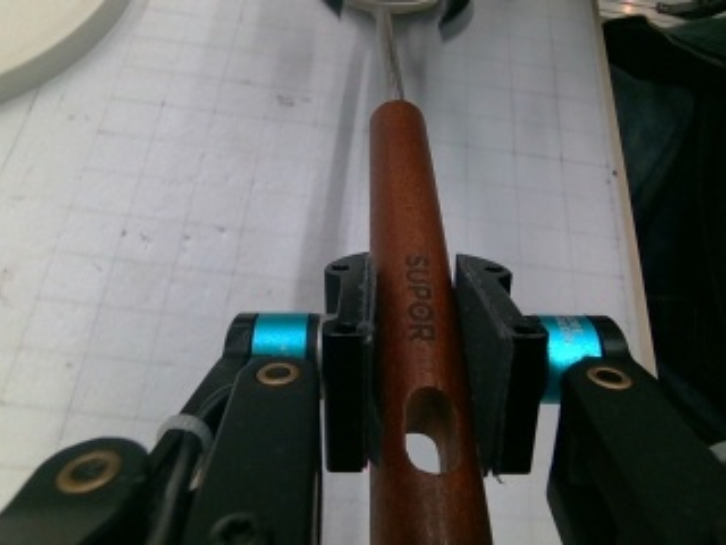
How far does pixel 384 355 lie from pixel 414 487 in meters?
0.022

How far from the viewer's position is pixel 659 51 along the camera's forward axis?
369 mm

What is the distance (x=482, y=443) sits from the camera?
0.078m

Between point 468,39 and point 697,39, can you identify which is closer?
point 468,39

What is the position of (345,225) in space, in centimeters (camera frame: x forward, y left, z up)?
(21.2, 0.7, 2.0)

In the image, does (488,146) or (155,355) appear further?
(488,146)

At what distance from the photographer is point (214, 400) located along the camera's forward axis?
71 mm

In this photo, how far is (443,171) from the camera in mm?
228

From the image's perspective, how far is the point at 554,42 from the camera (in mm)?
269

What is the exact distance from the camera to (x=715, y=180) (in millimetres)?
297

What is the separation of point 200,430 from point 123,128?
197 mm

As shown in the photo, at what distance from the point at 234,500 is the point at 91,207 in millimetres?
190

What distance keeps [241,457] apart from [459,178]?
0.193 metres

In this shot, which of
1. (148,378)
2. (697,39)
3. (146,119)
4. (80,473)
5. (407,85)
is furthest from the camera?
(697,39)

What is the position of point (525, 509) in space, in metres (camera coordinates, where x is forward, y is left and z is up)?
(0.175, -0.058, -0.085)

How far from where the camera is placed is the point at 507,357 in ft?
0.226

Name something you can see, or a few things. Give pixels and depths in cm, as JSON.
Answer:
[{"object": "reddish-brown wooden handle", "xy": [418, 319], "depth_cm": 8.7}]

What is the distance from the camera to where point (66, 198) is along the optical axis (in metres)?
0.204
